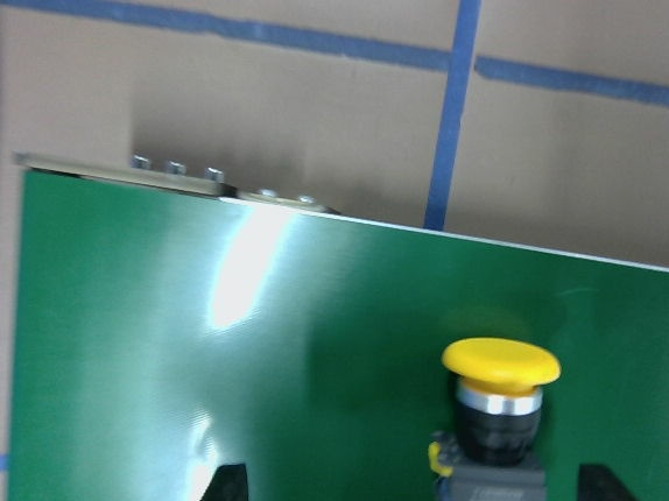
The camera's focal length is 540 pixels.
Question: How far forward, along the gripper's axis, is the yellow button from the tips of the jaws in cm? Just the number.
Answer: 3.9

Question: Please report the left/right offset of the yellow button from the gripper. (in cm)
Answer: 3.1 to the right

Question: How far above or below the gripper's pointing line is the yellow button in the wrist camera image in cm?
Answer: 2.3 up

